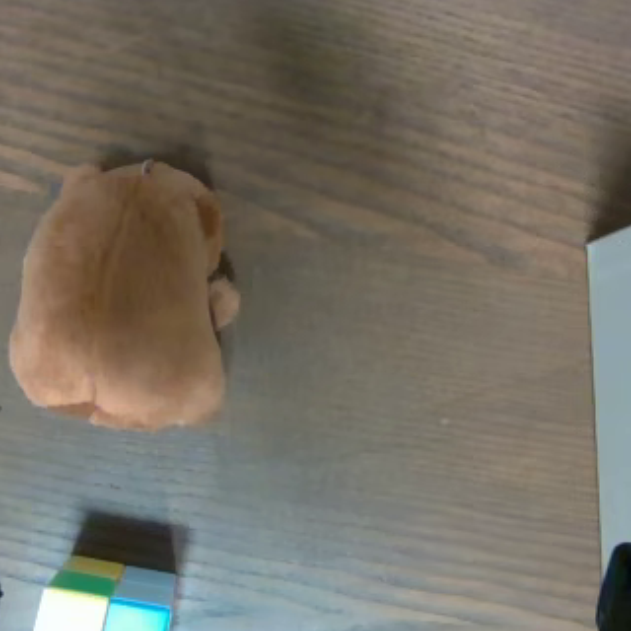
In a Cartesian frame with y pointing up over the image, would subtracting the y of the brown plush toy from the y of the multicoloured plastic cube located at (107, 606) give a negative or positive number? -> negative
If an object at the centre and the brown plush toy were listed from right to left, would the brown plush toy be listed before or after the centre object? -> after
